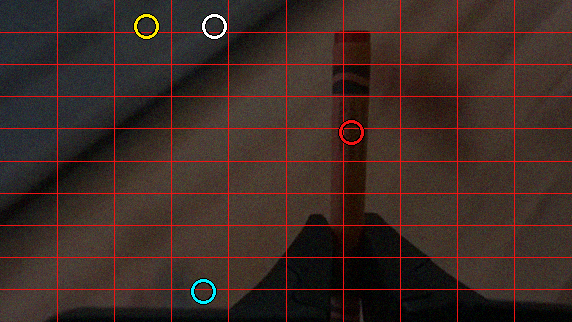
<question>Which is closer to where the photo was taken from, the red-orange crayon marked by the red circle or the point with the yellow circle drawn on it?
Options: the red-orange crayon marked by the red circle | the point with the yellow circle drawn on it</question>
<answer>the red-orange crayon marked by the red circle</answer>
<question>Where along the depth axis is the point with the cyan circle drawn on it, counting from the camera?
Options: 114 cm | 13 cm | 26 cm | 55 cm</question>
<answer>26 cm</answer>
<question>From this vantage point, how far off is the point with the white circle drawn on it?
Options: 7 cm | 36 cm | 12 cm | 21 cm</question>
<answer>36 cm</answer>
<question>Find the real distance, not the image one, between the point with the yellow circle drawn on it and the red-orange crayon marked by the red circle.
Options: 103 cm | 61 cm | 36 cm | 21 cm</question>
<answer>36 cm</answer>
